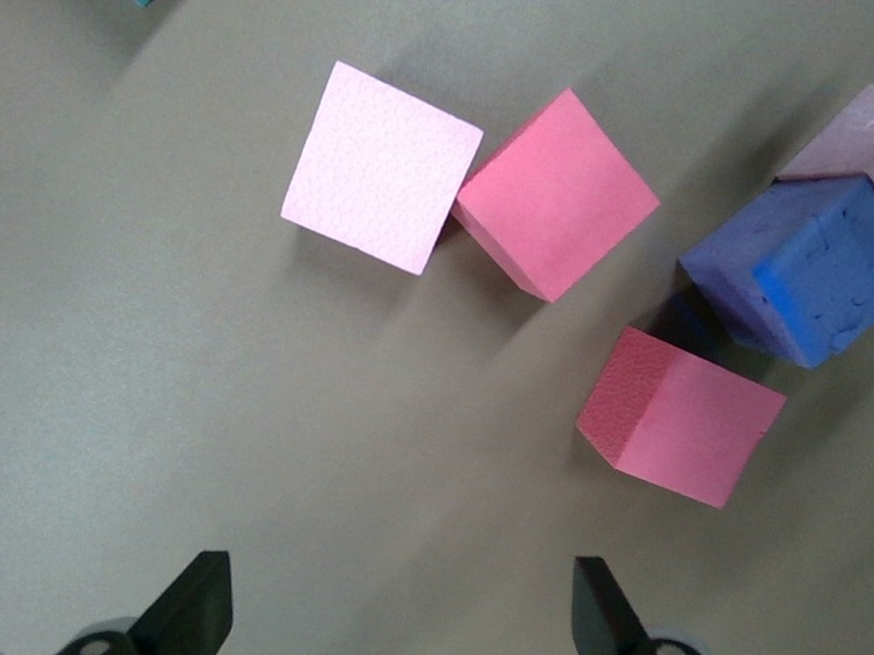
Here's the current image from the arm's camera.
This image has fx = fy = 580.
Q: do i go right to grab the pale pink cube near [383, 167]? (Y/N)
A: N
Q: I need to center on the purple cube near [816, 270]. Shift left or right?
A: right
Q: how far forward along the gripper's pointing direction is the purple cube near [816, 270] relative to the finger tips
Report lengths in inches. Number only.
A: 3.6
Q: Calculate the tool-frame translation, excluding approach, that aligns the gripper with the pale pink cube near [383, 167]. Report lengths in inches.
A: left: 0.4, up: 5.2
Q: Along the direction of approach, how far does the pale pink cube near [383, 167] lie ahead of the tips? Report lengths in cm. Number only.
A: 6.4
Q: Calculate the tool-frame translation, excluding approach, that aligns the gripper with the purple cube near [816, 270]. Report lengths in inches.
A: right: 6.7, up: 3.8
